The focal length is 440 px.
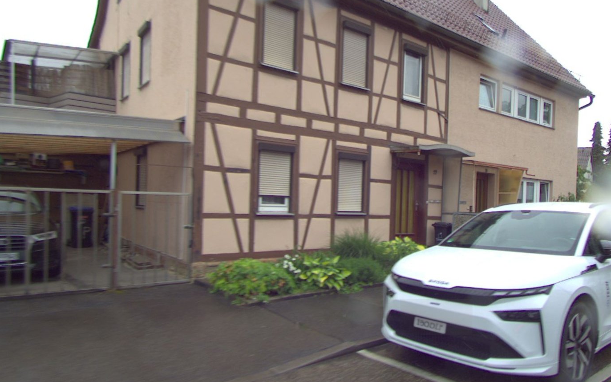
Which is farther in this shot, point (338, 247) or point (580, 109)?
point (580, 109)

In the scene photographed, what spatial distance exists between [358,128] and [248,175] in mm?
2930

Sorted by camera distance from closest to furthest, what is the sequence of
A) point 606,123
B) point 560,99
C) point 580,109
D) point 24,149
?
point 24,149 < point 560,99 < point 580,109 < point 606,123

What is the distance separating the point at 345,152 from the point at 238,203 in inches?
108

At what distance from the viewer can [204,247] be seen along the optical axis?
7902mm

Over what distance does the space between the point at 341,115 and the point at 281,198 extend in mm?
2249

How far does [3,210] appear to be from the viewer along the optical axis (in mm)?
7719

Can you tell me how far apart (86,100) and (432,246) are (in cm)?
1097

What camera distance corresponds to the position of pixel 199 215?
784 centimetres

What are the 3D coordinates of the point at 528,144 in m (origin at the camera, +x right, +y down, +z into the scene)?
(7.34, -1.45, 14.23)

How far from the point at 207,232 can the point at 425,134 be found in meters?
6.25

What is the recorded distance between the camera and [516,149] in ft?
45.4

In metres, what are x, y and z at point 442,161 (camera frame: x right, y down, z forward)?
(3.66, -0.74, 11.64)

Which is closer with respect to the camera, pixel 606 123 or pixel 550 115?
pixel 550 115

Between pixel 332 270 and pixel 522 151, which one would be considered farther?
pixel 522 151

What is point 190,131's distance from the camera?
7.98 m

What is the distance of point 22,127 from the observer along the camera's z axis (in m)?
6.48

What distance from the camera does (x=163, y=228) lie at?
9028 millimetres

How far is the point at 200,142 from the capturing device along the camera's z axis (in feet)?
25.8

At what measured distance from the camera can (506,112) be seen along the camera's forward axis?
13417 millimetres

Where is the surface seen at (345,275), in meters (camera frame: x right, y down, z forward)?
(0.67, 1.37, 7.33)

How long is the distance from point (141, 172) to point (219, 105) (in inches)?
140

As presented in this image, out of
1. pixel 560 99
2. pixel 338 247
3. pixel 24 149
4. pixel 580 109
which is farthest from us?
pixel 580 109
